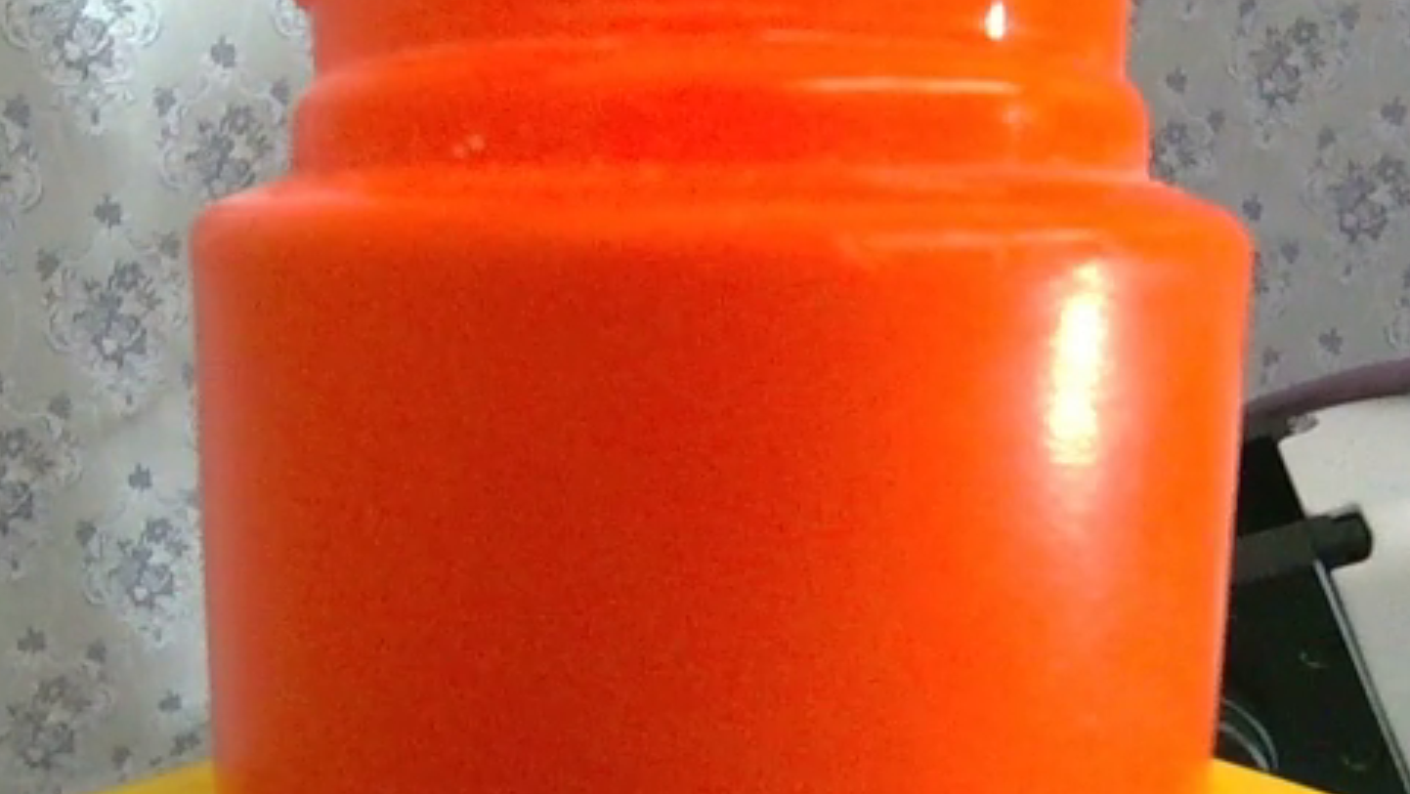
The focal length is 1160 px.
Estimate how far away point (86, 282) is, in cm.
50.3
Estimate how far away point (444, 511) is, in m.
0.049
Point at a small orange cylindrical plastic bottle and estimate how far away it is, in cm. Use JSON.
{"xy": [705, 473], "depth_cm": 4.6}
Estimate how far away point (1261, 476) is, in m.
0.234
